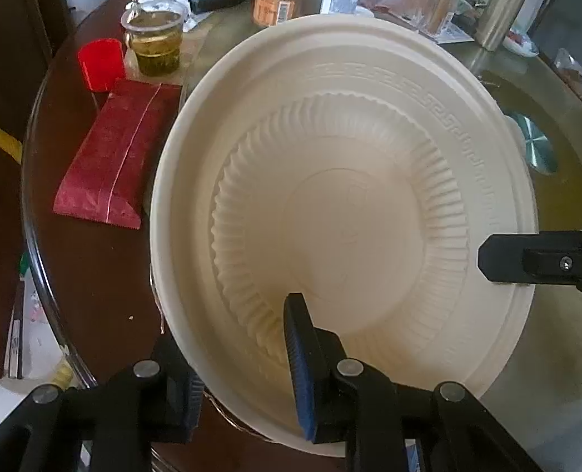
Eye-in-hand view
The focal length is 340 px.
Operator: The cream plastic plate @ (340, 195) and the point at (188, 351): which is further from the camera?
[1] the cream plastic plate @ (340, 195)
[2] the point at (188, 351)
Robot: 1
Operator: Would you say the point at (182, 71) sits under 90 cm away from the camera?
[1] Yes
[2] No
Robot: 1
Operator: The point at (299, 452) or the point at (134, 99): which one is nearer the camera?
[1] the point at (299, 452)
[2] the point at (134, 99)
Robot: 1
